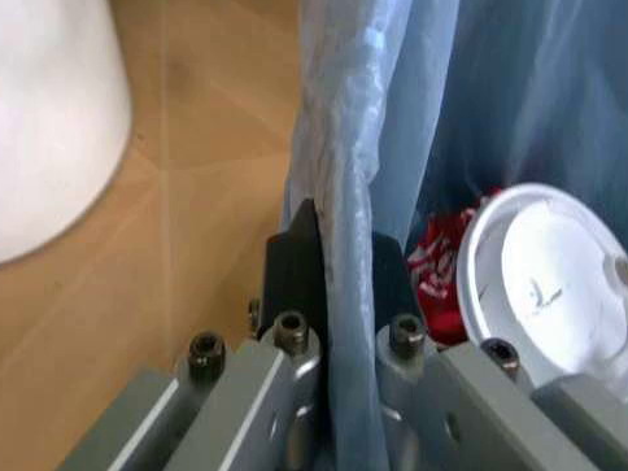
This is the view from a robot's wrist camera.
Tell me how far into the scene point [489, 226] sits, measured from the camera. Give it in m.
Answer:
0.195 m
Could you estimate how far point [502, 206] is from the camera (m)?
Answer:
0.197 m
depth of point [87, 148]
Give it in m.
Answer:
0.482 m
